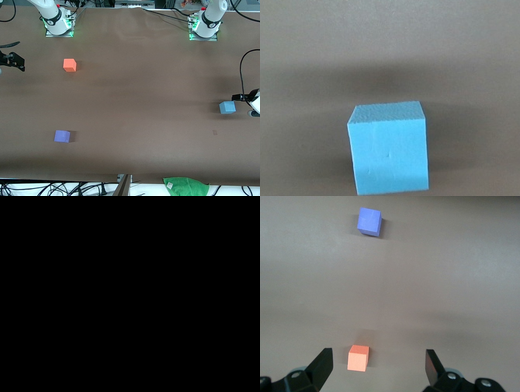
Estimate the camera's range to the blue block at (389, 148). Report lengths in cm. No need to be exact. Leave out the unit. 24
The point at (380, 64) is how far from the camera, in cm? No need to be exact. Leave out the unit. 28
Where along the depth axis is the point at (495, 50), counting from the camera, in cm? No need to be exact. Leave out the unit. 28
What is the depth value of the point at (499, 87), in cm? No need to be exact. Leave out the unit. 28
